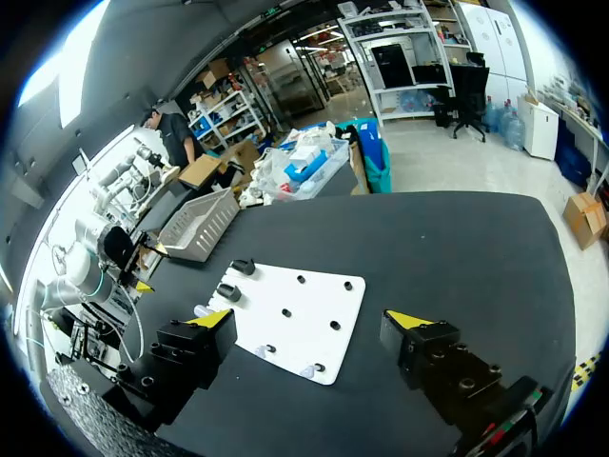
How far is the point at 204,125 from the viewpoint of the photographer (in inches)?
134.56

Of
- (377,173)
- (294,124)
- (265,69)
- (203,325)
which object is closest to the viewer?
(203,325)

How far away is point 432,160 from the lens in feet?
5.242

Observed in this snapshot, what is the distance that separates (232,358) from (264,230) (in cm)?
30.0

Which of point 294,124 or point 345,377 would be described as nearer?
point 345,377

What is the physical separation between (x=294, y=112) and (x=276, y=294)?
5.216 meters

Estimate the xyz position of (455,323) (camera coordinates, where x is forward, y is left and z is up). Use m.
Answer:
(0.186, -0.183, -0.105)

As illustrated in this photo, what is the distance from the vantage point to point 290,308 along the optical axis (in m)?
0.297

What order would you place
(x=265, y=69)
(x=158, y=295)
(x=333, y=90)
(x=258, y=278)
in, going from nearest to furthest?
1. (x=258, y=278)
2. (x=158, y=295)
3. (x=265, y=69)
4. (x=333, y=90)

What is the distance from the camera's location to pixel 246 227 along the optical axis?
20.74 inches

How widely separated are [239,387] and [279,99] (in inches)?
163.40

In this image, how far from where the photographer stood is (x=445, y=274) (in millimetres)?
233

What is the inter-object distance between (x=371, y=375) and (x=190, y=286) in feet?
1.558

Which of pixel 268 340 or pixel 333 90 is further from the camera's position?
pixel 333 90

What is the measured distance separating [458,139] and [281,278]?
8.359 feet

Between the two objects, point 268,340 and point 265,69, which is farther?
point 265,69

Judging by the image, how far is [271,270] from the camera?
0.366 meters

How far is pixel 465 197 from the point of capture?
0.967 ft

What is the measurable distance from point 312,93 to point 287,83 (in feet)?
2.275

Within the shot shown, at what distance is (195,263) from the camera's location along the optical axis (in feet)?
1.724

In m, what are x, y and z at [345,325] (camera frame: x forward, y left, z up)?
(0.245, -0.049, -0.114)

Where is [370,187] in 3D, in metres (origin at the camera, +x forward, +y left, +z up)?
(1.291, -0.421, 0.354)

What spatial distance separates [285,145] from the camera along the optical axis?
1531 millimetres
